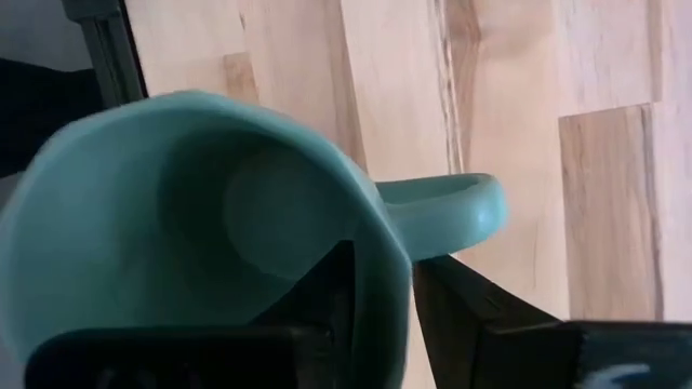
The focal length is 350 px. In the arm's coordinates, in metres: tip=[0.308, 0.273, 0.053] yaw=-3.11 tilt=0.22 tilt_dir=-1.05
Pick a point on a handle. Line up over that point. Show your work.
Handle: pixel (448, 209)
Spot straight below the gripper: (387, 255)
Offset right in the picture ≈ 0.015 m
Offset up in the picture ≈ 0.021 m
Picture right, in the arm's axes = (cos(yaw), sin(yaw)) = (cos(-3.11), sin(-3.11)) = (-1.000, -0.032)
Picture up, in the arm's axes = (-sin(yaw), cos(yaw)) = (0.032, -1.000)
Move = offset right × picture right + offset up × picture up = 0.015 × (-1.000, -0.032) + 0.021 × (0.032, -1.000) = (-0.014, -0.021) m
New position = tip + move = (0.308, 0.273) + (-0.014, -0.021) = (0.294, 0.252) m
Distance to move = √((-0.014)² + (-0.021)²) = 0.025 m
Lined up before the move (within 0.02 m)? 0.025 ≥ 0.02, so no
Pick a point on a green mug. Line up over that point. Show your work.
Green mug: pixel (186, 200)
Spot straight below the gripper: (387, 255)
Offset right in the picture ≈ -0.075 m
Offset up in the picture ≈ 0.013 m
Picture right, in the arm's axes = (cos(yaw), sin(yaw)) = (cos(-3.11), sin(-3.11)) = (-1.000, -0.032)
Picture up, in the arm's axes = (-sin(yaw), cos(yaw)) = (0.032, -1.000)
Move = offset right × picture right + offset up × picture up = -0.075 × (-1.000, -0.032) + 0.013 × (0.032, -1.000) = (0.075, -0.011) m
New position = tip + move = (0.308, 0.273) + (0.075, -0.011) = (0.383, 0.262) m
Distance to move = √(0.075² + (-0.011)²) = 0.076 m
Lined up before the move (within 0.02 m)? 0.076 ≥ 0.02, so no
